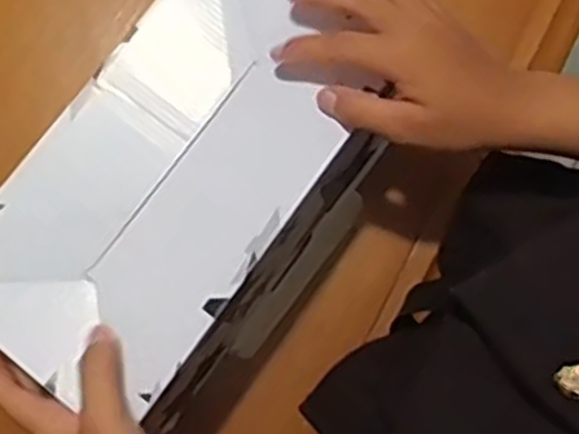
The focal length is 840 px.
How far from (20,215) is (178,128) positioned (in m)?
0.104

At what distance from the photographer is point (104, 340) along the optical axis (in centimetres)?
44.7

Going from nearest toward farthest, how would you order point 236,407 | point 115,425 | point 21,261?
1. point 115,425
2. point 21,261
3. point 236,407

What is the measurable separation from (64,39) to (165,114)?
16.1 cm

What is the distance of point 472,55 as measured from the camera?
47.1 cm

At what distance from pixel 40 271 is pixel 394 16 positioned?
0.248 m

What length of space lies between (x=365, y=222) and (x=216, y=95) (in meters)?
0.150

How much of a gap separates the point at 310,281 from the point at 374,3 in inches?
8.22

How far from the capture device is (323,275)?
58.3 centimetres

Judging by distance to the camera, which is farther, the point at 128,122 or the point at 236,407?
the point at 236,407

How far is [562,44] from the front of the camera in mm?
609

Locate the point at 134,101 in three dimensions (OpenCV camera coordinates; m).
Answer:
(-0.093, -0.069, 0.496)

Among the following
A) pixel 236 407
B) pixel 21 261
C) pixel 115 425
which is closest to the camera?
pixel 115 425

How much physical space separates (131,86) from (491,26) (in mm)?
272

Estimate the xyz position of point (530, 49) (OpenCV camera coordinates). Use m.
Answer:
(0.175, -0.121, 0.606)

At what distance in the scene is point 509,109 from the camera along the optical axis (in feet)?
1.491

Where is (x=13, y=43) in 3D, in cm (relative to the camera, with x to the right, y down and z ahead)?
(-20.4, -12.8, 60.9)

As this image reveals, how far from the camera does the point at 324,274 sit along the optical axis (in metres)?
0.583

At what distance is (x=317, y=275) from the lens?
58.3cm

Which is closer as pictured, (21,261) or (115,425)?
(115,425)

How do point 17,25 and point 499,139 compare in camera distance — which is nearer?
point 499,139

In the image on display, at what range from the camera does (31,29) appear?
0.610 m

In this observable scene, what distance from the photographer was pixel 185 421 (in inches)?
22.35
